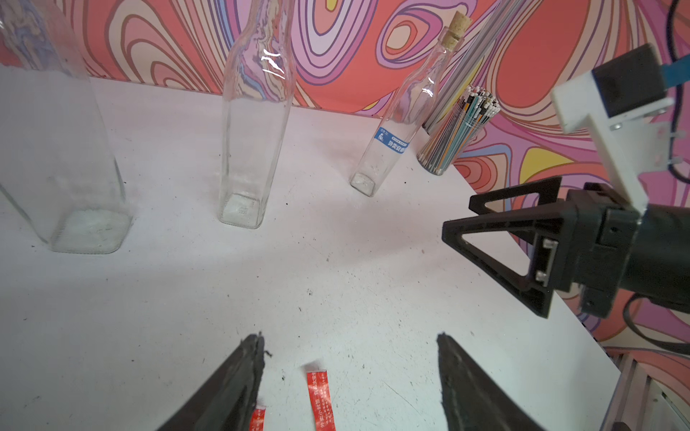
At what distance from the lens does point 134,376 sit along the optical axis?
0.197 m

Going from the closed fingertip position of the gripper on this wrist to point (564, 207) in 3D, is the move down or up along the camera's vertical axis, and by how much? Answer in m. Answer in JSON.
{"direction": "up", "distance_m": 0.053}

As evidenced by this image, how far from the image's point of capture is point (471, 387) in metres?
0.069

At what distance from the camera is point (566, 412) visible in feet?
1.150

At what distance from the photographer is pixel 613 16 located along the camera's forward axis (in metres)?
0.480

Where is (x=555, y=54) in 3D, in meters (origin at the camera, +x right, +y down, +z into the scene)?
(0.482, -0.339, 0.555)

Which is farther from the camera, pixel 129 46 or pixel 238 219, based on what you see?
pixel 129 46

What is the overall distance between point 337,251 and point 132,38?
444 millimetres

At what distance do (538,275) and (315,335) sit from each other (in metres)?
0.217

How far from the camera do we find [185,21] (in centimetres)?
38.8

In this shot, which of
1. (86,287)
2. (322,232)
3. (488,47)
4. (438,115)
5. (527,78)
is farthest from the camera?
(438,115)

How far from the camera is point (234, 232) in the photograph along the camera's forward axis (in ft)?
1.012

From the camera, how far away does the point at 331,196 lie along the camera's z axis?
418 mm

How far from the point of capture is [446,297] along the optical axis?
0.387 m

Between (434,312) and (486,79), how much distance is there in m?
0.647

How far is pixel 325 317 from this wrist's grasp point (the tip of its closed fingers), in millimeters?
207

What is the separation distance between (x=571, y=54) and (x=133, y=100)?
0.856m

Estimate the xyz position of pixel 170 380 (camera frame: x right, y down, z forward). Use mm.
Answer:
(-149, 134, 204)

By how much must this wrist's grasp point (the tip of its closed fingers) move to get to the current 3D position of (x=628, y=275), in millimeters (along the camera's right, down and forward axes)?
(175, -13, 54)

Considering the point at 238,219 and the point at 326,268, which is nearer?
the point at 238,219

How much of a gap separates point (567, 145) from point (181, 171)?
769 millimetres

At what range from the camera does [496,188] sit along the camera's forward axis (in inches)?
27.06

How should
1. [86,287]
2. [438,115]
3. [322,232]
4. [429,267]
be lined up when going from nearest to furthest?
[86,287] → [322,232] → [429,267] → [438,115]

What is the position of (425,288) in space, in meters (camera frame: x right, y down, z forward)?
(0.124, 0.113, 0.380)

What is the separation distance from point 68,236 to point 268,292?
0.646 ft

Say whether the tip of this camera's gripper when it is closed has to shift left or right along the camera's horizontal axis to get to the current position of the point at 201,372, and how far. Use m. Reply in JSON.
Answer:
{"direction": "left", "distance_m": 0.129}

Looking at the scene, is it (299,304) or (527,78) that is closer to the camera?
(299,304)
